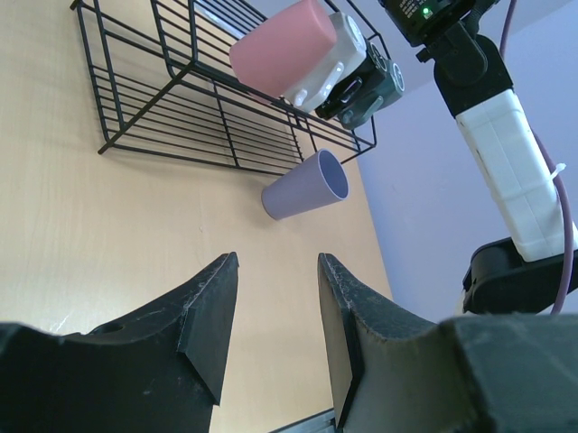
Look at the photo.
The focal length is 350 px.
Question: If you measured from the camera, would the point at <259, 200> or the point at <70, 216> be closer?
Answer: the point at <70, 216>

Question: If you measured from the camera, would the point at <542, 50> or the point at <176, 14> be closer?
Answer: the point at <176, 14>

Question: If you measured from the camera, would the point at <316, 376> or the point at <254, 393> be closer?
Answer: the point at <254, 393>

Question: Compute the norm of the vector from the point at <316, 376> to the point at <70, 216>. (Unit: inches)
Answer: about 16.1 in

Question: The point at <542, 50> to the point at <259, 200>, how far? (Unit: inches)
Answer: about 30.7 in

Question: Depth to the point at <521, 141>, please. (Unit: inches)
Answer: about 13.6 in

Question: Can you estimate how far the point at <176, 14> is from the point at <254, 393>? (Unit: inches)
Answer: about 22.4 in

